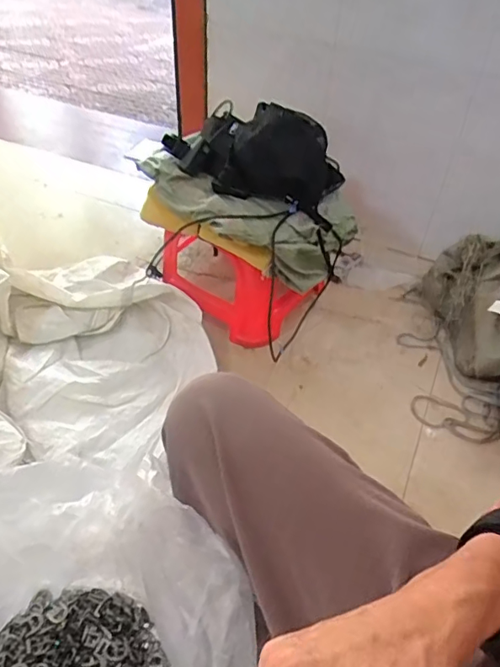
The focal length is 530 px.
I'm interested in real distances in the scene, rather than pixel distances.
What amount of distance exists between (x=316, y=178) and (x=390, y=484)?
21.41 inches

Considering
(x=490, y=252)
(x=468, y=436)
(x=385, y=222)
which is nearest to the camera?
(x=468, y=436)

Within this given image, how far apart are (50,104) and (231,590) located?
183.9 centimetres

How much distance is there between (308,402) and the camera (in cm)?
102.2

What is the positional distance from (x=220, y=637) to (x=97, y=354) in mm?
743

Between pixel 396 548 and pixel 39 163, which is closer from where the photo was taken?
pixel 396 548

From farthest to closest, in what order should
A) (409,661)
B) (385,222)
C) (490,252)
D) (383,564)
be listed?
(385,222), (490,252), (383,564), (409,661)

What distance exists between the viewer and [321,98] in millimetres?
1176

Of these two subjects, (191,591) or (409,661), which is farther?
(191,591)

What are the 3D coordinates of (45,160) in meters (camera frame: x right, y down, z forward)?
(-0.598, -0.506, 1.545)

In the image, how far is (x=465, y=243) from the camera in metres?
1.217

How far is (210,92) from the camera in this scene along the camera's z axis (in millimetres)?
1258

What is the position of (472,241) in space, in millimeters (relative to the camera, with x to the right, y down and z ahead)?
(508, -210, 1204)

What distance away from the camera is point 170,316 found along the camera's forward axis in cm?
109.3

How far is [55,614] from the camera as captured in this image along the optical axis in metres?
0.505

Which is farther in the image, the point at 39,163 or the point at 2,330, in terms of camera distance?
the point at 39,163

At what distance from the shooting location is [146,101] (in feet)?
6.428

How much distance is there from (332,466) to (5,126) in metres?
1.922

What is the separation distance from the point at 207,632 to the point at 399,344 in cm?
85.9

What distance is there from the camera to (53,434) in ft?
2.996

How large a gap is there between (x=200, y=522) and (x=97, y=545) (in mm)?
172

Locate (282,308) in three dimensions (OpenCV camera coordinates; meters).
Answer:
(0.067, -0.051, 1.093)

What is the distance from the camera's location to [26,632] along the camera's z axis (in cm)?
49.3
